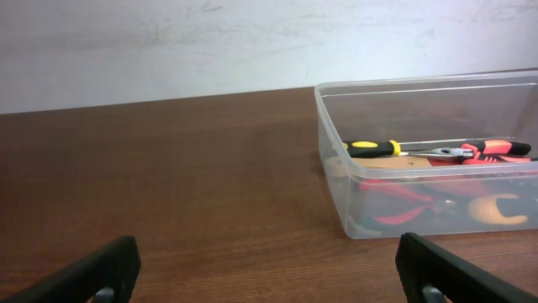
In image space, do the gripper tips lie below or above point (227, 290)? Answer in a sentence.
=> The gripper tips appear above point (227, 290) in the picture.
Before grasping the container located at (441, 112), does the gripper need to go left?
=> No
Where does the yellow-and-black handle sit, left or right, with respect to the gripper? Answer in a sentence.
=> Relative to my fingers, the yellow-and-black handle is on my right.
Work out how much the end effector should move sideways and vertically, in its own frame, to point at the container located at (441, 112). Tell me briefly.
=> The gripper should go 242 millimeters right and 45 millimeters down.
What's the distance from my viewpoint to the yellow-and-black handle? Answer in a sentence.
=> In camera coordinates, the yellow-and-black handle has a depth of 365 millimeters.
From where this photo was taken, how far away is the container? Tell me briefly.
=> The container appears at a camera distance of 382 millimeters.
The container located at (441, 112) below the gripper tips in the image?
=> No.
